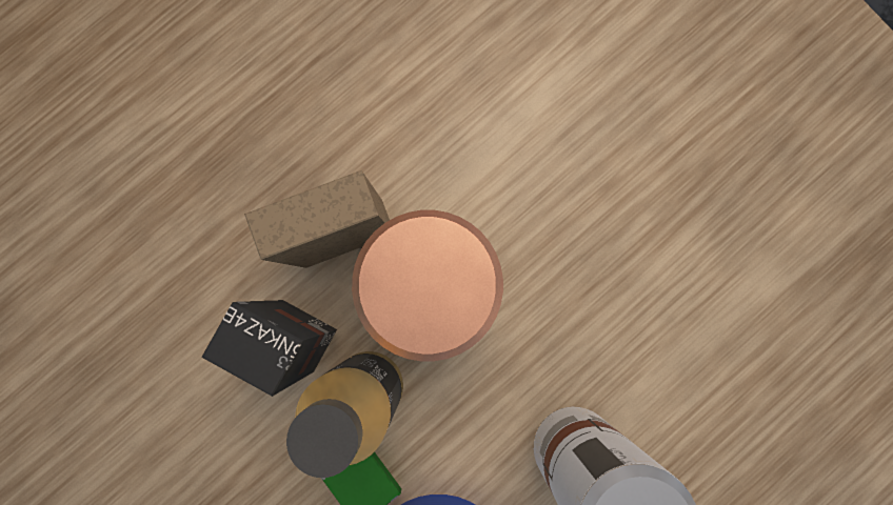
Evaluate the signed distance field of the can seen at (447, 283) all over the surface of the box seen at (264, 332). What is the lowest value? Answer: 3 centimeters.
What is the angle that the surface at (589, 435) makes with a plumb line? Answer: 0°.
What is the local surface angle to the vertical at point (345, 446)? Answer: 90°.
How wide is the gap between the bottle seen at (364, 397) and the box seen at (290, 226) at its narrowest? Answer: 7 centimeters.
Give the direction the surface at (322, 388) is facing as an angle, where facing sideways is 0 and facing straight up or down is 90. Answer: 19°.
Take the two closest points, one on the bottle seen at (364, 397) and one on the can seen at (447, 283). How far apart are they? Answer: 2 centimeters.
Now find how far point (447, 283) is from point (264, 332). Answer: 10 centimeters.
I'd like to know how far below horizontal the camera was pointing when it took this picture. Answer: 86°.
